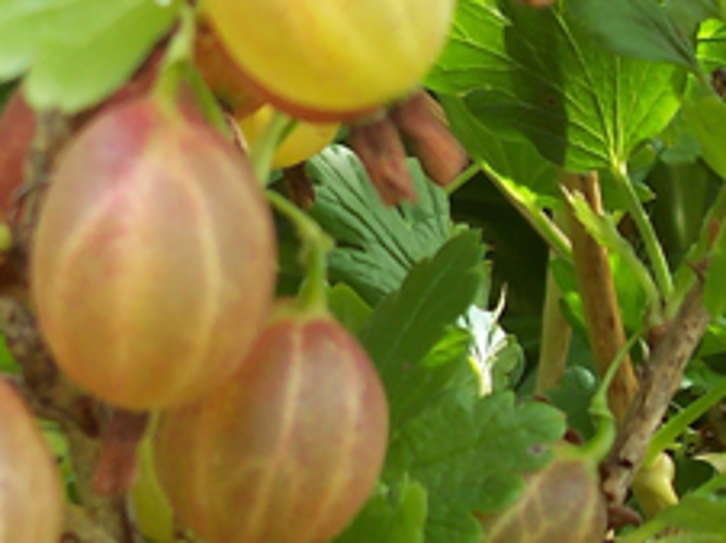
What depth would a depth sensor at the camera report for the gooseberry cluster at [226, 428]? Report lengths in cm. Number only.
20.4
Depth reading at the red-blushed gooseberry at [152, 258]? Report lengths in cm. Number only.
18.3
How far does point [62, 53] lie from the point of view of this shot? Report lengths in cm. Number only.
18.4
